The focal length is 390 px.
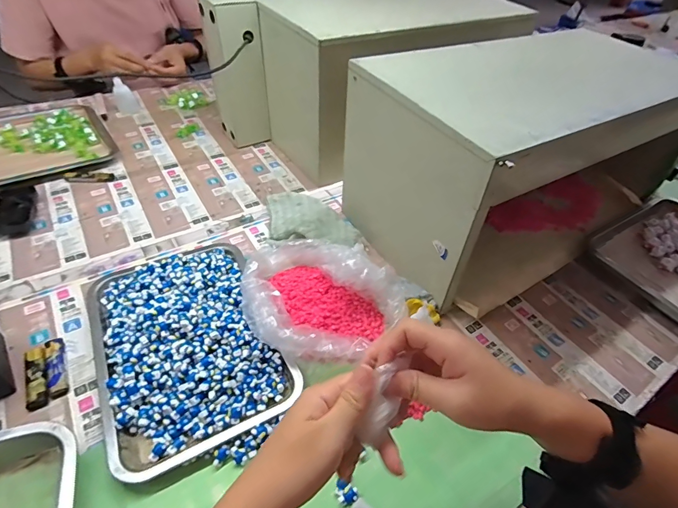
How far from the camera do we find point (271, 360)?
1.656 ft

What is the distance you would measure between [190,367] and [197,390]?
3.0cm

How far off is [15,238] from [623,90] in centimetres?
102.7

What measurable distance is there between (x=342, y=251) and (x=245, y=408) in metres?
0.236

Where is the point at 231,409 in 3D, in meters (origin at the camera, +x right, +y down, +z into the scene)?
(-0.123, 0.182, 0.468)

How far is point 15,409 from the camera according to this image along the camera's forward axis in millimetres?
484

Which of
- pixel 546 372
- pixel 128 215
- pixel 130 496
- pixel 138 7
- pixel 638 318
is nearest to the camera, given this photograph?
pixel 130 496

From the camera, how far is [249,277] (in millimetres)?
551

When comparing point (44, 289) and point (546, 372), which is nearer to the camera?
point (546, 372)

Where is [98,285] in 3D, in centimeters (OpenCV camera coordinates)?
(-34.2, 4.6, 59.5)

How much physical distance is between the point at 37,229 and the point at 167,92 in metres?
0.545

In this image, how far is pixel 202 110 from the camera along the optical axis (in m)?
1.007

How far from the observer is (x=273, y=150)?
0.897 meters

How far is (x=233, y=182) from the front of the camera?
0.805 m

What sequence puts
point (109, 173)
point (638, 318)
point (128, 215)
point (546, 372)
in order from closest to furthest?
point (546, 372), point (638, 318), point (128, 215), point (109, 173)

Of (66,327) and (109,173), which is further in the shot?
(109,173)

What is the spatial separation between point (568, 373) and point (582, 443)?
0.847 feet

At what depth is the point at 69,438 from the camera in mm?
424

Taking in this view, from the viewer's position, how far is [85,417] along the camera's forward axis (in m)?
0.478

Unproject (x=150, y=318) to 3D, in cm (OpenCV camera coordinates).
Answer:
(-23.5, 8.2, 51.6)

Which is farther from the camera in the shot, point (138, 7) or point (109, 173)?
point (138, 7)

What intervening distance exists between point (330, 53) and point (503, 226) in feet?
1.380

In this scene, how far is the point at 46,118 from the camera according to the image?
0.902 meters
